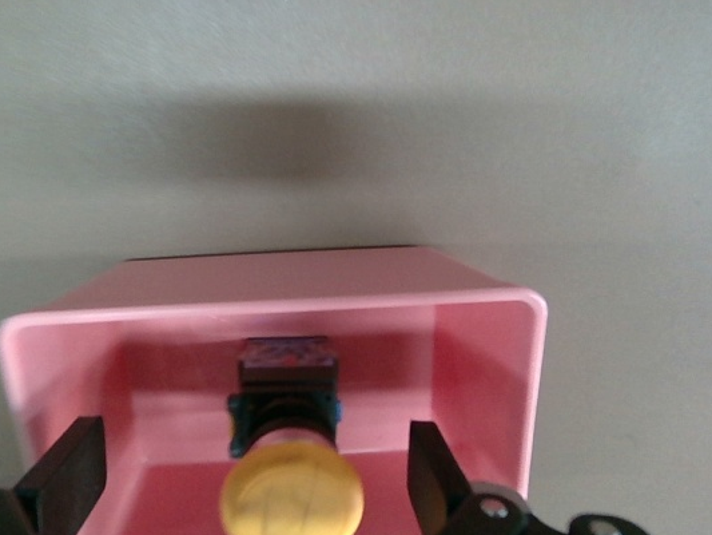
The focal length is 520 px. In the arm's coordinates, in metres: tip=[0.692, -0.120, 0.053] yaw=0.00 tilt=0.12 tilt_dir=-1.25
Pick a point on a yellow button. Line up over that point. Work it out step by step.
Yellow button: pixel (290, 496)
Spot straight below the gripper: (261, 433)
Gap right in the picture ≈ 0.008 m
Gap up in the picture ≈ 0.000 m
Picture right, in the arm's axes = (cos(yaw), sin(yaw)) = (cos(0.00), sin(0.00)) = (1.000, 0.000)
Picture up, in the arm's axes = (-sin(yaw), cos(yaw)) = (0.000, 1.000)
Move = gap right * picture right + gap up * picture up = 0.008 * (1.000, 0.000) + 0.000 * (0.000, 1.000) = (0.008, 0.000) m
New position = tip + move = (0.692, -0.120) + (0.008, 0.000) = (0.700, -0.120) m
Distance to move = sqrt(0.008^2 + 0.000^2) = 0.008 m
Lined up before the move (within 0.02 m)? 0.008 < 0.02, so yes
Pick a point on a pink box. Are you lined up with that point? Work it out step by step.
Pink box: pixel (267, 290)
Spot straight below the gripper: (261, 433)
Gap right in the picture ≈ 0.003 m
Gap up in the picture ≈ 0.048 m
Picture right, in the arm's axes = (cos(yaw), sin(yaw)) = (cos(0.00), sin(0.00)) = (1.000, 0.000)
Picture up, in the arm's axes = (-sin(yaw), cos(yaw)) = (0.000, 1.000)
Move = gap right * picture right + gap up * picture up = 0.003 * (1.000, 0.000) + 0.048 * (0.000, 1.000) = (0.003, 0.048) m
New position = tip + move = (0.692, -0.120) + (0.003, 0.048) = (0.695, -0.072) m
Distance to move = sqrt(0.003^2 + 0.048^2) = 0.048 m
Lined up (within 0.02 m)? 0.048 >= 0.02, so no
